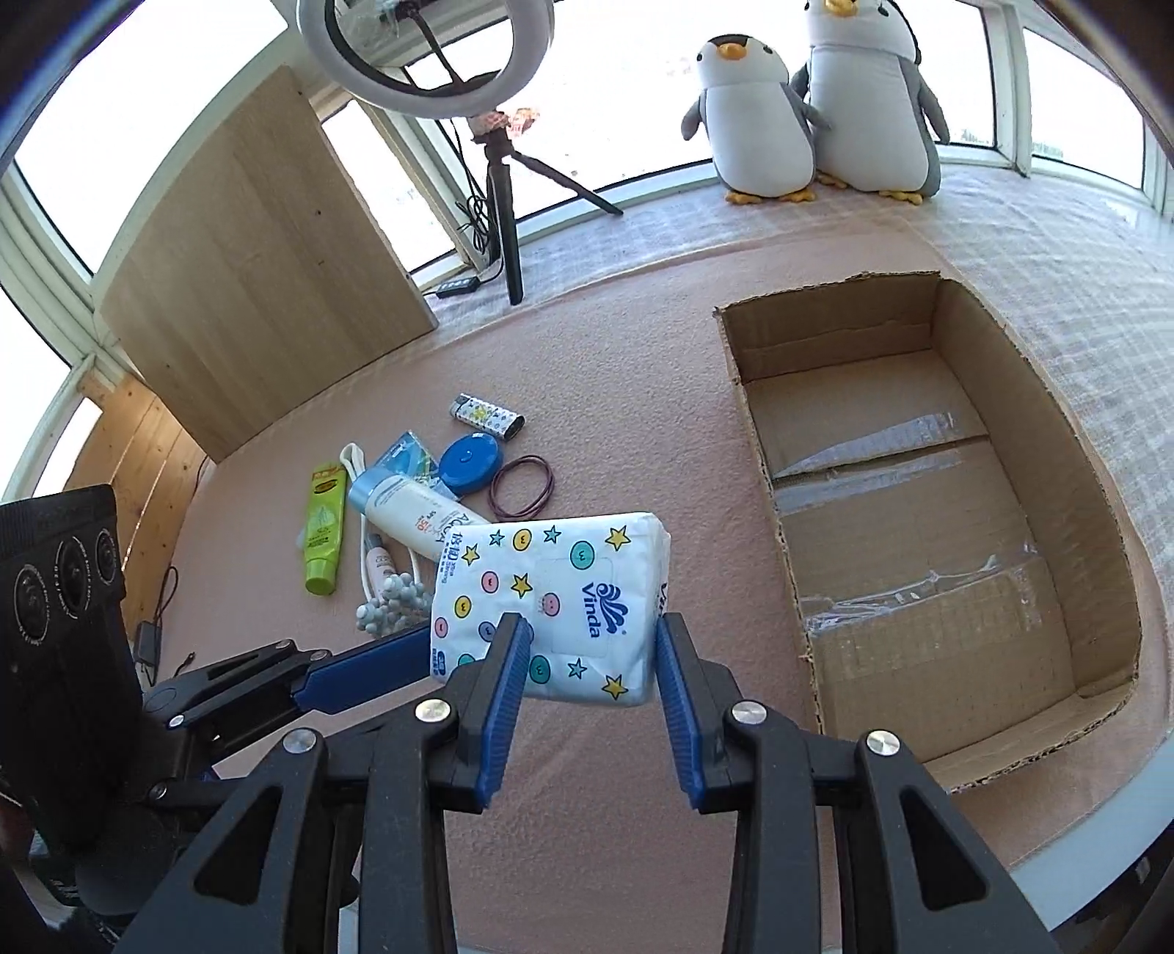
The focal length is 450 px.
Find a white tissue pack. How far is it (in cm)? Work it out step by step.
Location: (588, 581)
Opposite edges: (541, 697), (556, 519)
Size in the image = √((556 - 541)² + (697 - 519)²) = 179 px
True size ≈ 5.1 cm
Depth = focal length × true size / size in the image = 450 × 5.1 / 179 = 12.8 cm
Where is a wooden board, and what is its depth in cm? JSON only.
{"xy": [258, 286], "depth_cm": 41.1}
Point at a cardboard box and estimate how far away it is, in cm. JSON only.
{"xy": [952, 548], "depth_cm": 18.0}
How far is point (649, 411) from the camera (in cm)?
30.1
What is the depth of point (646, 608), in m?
0.12
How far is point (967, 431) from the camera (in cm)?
20.0
